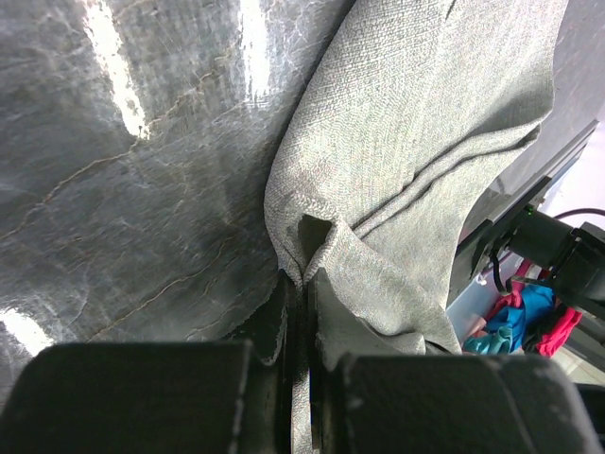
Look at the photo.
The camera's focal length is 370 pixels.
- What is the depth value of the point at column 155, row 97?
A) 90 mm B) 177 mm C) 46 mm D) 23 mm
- A
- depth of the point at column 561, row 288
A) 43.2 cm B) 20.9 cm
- A
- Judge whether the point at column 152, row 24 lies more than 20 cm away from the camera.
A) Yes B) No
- B
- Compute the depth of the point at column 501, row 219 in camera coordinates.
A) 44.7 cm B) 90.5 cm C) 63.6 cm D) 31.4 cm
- A
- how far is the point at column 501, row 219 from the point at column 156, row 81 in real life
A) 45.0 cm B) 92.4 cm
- A
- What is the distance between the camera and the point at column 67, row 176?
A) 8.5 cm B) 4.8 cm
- A
